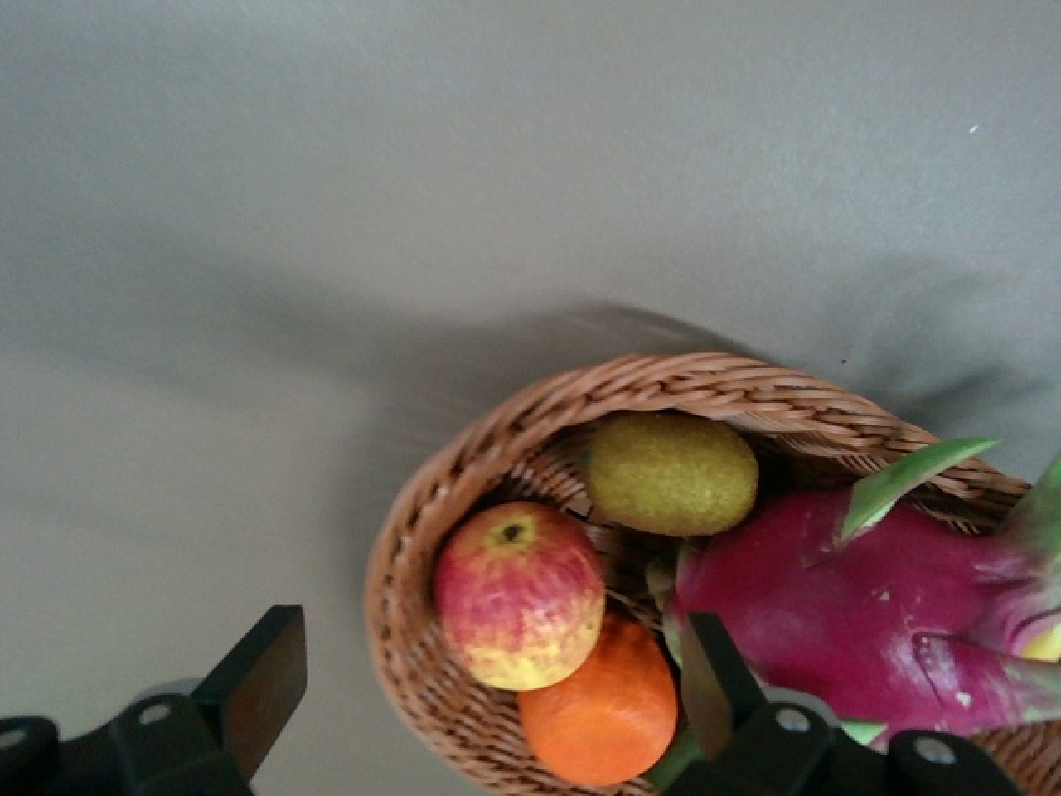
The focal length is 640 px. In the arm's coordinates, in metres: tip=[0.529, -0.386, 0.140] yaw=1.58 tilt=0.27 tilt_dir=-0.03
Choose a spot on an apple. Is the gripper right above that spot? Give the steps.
Apple: pixel (518, 572)
Going straight down, the gripper lands at: (511, 475)
Gap right in the picture ≈ 0.003 m
Gap up in the picture ≈ -0.027 m
Picture right, in the arm's axes = (cos(yaw), sin(yaw)) = (cos(1.58), sin(1.58)) = (-0.009, 1.000)
Picture up, in the arm's axes = (-sin(yaw), cos(yaw)) = (-1.000, -0.009)
Move = gap right · picture right + gap up · picture up = 0.003 · (-0.009, 1.000) + (-0.027) · (-1.000, -0.009) = (0.027, 0.003) m
New position = tip + move = (0.529, -0.386) + (0.027, 0.003) = (0.556, -0.383) m
Distance to move = √(0.027² + 0.003²) = 0.027 m
Lined up (within 0.02 m)? 0.027 ≥ 0.02, so no
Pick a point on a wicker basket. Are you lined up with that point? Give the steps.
Wicker basket: pixel (801, 422)
Going straight down, the gripper lands at: (511, 475)
Gap right in the picture ≈ 0.104 m
Gap up in the picture ≈ 0.029 m
Picture right, in the arm's axes = (cos(yaw), sin(yaw)) = (cos(1.58), sin(1.58)) = (-0.009, 1.000)
Picture up, in the arm's axes = (-sin(yaw), cos(yaw)) = (-1.000, -0.009)
Move = gap right · picture right + gap up · picture up = 0.104 · (-0.009, 1.000) + 0.029 · (-1.000, -0.009) = (-0.030, 0.104) m
New position = tip + move = (0.529, -0.386) + (-0.030, 0.104) = (0.499, -0.282) m
Distance to move = √((-0.030)² + 0.104²) = 0.108 m
Lined up (within 0.02 m)? 0.108 ≥ 0.02, so no
